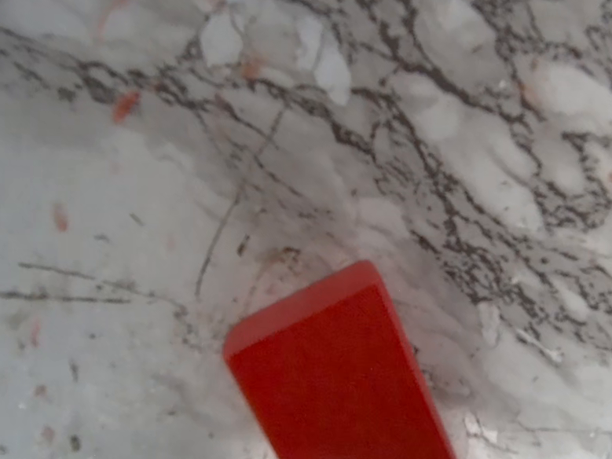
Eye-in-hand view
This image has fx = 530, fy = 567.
### Along the viewing direction, how far away is the L-side red block seen at (x=350, y=429)? Tell me briefly.
Its depth is about 9.4 cm.

### What depth does the camera see the spot at (x=566, y=295) at? Tell me briefly.
The spot at (x=566, y=295) sits about 10.8 cm away.

### What is the distance between the camera and the spot at (x=121, y=63)? Tell me briefly.
Approximately 9.8 cm.

### I want to know how far the spot at (x=457, y=374) is from the camera. Tell me briefly.
The spot at (x=457, y=374) sits about 11.1 cm away.

### distance from camera to the spot at (x=66, y=366)? Tell me briefly.
It's roughly 10.8 cm from the lens.

